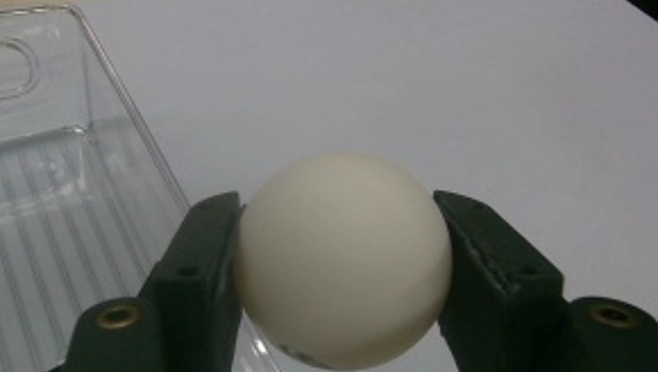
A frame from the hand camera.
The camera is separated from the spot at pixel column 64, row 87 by 0.236 m.
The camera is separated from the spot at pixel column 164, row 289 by 0.071 m.
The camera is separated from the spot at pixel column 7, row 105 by 0.229 m.
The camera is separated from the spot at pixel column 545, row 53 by 0.444 m.
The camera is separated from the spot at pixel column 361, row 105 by 0.336 m.
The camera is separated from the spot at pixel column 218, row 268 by 0.077 m.
